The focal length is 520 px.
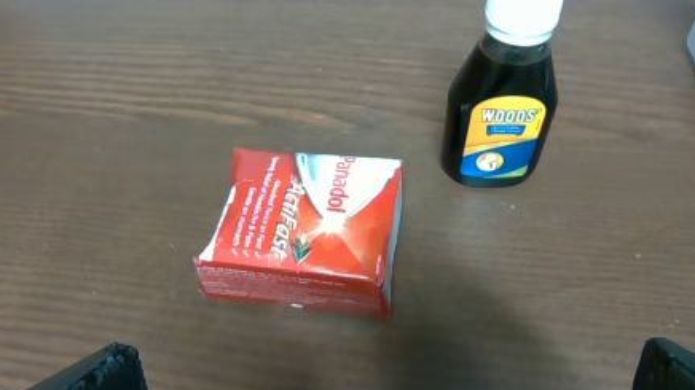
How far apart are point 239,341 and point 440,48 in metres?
0.243

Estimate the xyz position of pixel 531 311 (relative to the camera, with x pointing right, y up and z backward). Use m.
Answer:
(0.084, -0.053, -0.232)

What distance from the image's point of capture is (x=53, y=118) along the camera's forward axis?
0.335 m

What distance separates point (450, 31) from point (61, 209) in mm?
279

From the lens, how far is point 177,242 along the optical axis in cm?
26.7

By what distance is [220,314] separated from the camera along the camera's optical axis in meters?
0.240

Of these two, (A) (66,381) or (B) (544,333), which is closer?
(A) (66,381)

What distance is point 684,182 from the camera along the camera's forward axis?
0.899 ft

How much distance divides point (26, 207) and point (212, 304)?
0.417 feet

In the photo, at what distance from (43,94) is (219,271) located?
217 mm

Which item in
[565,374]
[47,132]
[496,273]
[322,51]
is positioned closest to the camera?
[565,374]

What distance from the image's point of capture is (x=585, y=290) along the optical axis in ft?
0.776

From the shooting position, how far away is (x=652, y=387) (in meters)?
0.087

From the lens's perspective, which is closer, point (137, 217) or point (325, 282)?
point (325, 282)

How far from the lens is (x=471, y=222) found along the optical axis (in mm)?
266

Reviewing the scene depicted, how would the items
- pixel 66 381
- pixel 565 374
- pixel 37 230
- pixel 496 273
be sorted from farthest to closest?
pixel 37 230 → pixel 496 273 → pixel 565 374 → pixel 66 381

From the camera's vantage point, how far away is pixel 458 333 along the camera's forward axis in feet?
0.746

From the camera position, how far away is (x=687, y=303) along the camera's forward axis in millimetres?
229

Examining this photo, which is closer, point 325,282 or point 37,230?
point 325,282

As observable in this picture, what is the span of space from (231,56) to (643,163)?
0.275 metres

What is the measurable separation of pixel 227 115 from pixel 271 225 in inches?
4.95

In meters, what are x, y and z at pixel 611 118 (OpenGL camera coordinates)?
(0.164, 0.047, -0.310)

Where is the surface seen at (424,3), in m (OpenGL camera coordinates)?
(0.061, 0.151, -0.403)
